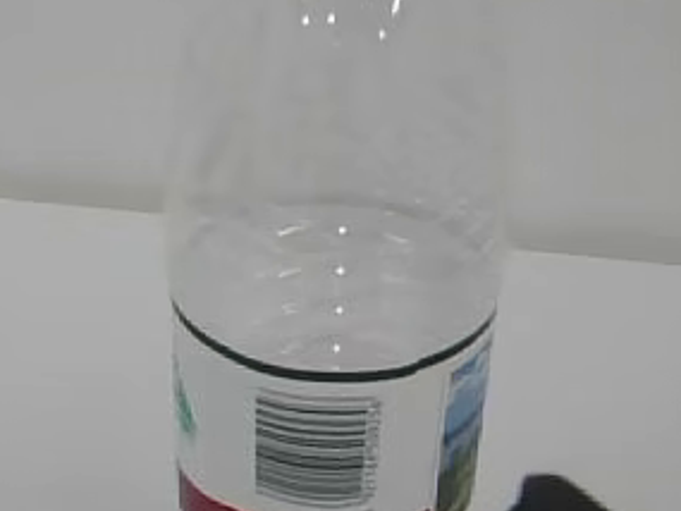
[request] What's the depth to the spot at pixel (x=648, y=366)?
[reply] ~423 mm
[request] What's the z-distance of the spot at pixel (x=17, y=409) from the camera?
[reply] ~381 mm
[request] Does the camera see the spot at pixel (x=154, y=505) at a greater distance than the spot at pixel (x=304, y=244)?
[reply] yes
